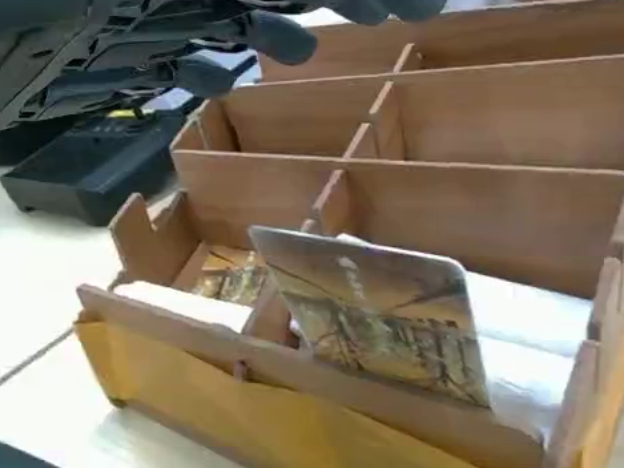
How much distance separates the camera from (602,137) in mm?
235

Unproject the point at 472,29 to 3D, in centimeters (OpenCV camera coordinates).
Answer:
(7.5, -9.5, 26.9)

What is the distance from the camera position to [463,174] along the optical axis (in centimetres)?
21.8

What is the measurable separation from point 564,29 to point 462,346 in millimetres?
172

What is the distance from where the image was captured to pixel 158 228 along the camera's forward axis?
0.994ft

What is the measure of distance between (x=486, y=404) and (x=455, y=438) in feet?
0.049

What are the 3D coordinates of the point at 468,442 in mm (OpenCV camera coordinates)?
(42, 57, 160)

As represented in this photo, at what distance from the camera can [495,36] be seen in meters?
0.265

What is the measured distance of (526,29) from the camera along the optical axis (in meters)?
0.257

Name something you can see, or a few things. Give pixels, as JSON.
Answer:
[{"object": "printed card", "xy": [386, 315]}]

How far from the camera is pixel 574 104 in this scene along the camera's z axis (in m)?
0.233

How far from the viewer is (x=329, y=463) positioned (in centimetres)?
20.5

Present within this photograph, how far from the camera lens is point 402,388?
0.544ft

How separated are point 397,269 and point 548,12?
0.176 m

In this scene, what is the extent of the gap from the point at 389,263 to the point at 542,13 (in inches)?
6.97
